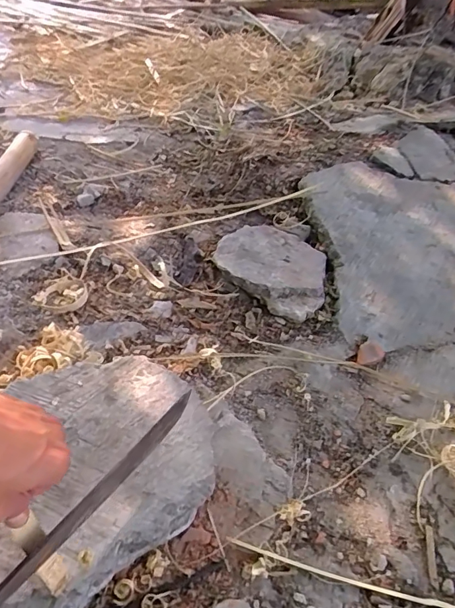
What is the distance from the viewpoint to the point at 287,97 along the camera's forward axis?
1423mm

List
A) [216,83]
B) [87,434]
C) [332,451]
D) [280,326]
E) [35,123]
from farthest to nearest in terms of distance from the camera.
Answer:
[216,83]
[35,123]
[280,326]
[332,451]
[87,434]

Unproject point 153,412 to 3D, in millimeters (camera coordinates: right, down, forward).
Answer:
(-89, 132, 553)

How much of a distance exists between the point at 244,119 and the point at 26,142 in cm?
58.7

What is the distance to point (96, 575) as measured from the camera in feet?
1.409

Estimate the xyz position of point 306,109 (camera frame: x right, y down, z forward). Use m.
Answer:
(0.232, -0.570, 1.339)

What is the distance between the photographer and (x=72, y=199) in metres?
0.964

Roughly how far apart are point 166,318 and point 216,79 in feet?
3.648

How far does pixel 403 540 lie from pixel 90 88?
1517mm

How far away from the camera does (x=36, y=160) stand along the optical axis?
1089mm

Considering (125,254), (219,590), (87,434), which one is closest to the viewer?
(219,590)

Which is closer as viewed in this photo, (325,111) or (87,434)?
(87,434)

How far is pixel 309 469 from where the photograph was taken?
58.4 cm

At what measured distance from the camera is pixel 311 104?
1.355m

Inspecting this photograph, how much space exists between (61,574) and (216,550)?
6.47 inches

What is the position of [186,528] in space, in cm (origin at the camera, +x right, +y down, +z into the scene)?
(-4.5, 24.9, 50.6)

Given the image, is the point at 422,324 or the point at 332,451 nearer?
the point at 332,451

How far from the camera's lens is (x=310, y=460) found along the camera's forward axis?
592mm

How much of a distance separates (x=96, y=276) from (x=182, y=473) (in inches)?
15.86

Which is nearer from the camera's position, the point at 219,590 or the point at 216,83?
the point at 219,590

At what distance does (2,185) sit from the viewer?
884mm

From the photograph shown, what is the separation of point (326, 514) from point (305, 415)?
0.132 metres

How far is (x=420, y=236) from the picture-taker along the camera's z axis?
3.056ft
